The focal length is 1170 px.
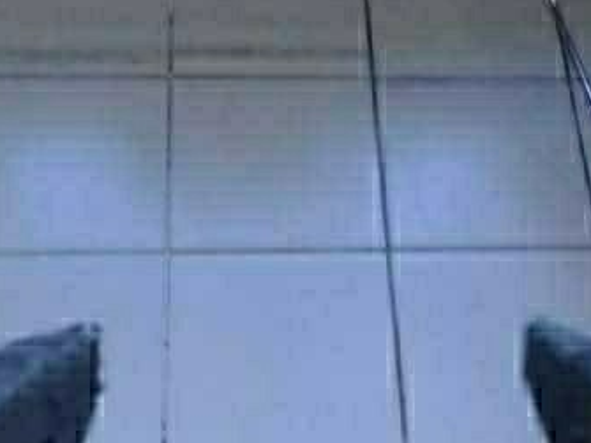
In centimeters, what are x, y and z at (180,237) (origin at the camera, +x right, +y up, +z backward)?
(-14.2, -2.0, -146.2)

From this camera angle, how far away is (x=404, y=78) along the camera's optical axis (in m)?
1.603

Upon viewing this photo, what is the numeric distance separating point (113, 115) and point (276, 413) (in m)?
0.460

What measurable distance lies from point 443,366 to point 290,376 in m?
0.187

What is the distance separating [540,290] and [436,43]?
39.2 centimetres

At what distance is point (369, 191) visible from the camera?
1513 millimetres

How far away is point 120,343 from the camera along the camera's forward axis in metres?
1.388

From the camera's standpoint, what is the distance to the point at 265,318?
1416 mm

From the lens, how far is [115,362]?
1.378 metres

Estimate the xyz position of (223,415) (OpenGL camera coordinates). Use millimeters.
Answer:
(-84, -226, -1352)

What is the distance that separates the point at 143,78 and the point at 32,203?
0.767 feet

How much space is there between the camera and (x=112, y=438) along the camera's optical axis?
1.330 meters

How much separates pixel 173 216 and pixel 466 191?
1.244ft

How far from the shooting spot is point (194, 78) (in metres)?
1.582

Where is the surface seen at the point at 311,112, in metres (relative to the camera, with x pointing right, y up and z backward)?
(0.021, 0.145, -1.567)

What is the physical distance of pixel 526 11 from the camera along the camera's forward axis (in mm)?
1675

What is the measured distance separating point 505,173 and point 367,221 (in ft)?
0.658

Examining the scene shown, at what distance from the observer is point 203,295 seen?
142.5 cm
